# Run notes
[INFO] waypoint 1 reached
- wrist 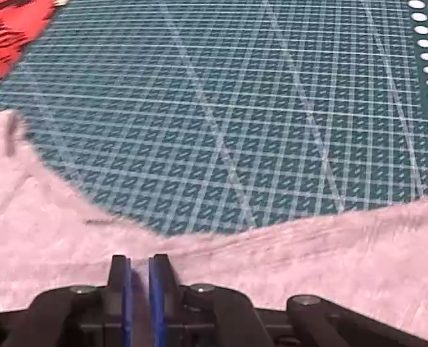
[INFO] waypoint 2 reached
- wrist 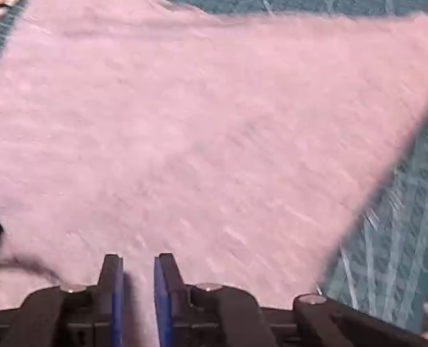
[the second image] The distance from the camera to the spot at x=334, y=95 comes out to 8.3 in.
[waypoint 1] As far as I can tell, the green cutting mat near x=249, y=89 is 9.8 in from the camera.
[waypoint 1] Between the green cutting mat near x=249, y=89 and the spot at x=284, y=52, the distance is 1.5 in.
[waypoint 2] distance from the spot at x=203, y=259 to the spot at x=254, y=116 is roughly 2.7 in
